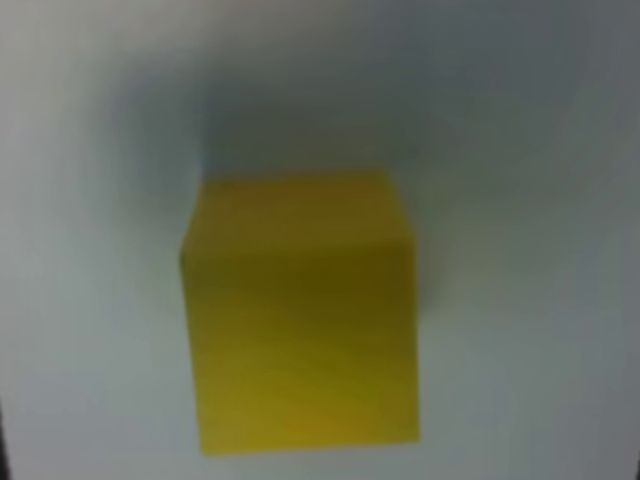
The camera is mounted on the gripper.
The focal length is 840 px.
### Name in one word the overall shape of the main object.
Cube

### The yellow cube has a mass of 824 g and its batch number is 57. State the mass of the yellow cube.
824 g

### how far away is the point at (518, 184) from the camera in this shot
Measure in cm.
It's 18.2 centimetres away.

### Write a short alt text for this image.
Blurry yellow cube on a pale surface

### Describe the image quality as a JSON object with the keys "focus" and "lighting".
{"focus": "blurry", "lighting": "dim"}

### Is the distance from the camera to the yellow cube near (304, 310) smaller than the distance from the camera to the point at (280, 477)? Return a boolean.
True

